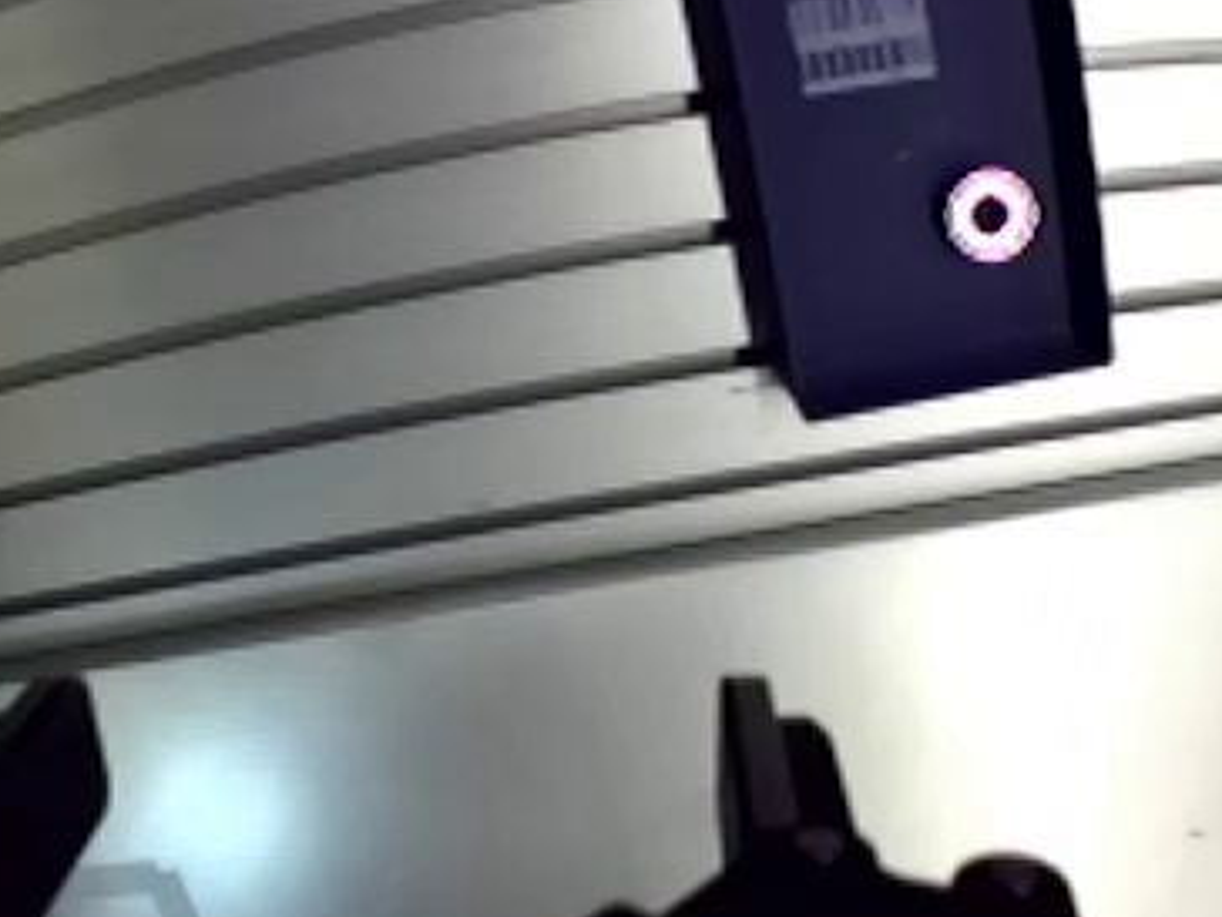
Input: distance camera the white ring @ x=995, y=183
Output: about 449mm
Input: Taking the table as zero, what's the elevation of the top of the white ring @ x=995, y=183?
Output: about 16mm
